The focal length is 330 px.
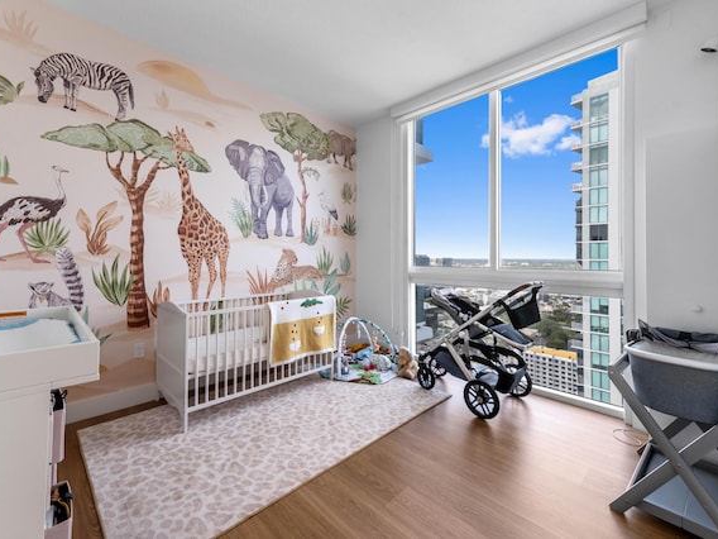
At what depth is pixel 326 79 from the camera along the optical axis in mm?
3001

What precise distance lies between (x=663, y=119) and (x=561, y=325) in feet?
5.02

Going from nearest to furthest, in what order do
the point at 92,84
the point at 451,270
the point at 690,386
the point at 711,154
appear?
the point at 690,386, the point at 711,154, the point at 92,84, the point at 451,270

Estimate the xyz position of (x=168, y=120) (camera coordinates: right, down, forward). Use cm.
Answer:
(-153, -119, 262)

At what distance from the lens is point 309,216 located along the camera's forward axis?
3.63 meters

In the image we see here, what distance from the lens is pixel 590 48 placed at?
7.96ft

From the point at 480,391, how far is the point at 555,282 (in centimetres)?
107

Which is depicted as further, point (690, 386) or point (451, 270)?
point (451, 270)

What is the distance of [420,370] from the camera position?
2875 mm

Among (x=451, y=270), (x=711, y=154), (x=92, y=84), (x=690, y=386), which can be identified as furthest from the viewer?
(x=451, y=270)

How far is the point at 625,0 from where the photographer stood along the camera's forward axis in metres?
2.14

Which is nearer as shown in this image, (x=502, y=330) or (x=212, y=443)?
(x=212, y=443)

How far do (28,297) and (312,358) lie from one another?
2.01 meters

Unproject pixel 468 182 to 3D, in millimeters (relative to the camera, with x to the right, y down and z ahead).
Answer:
(1066, -847, 3275)

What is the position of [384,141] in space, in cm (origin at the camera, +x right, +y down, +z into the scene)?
(29, -146, 378)

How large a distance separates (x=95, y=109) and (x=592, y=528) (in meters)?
3.73

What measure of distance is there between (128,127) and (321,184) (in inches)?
72.9

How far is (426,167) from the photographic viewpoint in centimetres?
360

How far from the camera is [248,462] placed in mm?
1834

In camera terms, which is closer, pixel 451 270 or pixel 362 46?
pixel 362 46

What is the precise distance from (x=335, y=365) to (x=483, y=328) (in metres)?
1.36

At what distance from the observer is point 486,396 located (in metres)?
2.35

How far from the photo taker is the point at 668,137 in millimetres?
1931
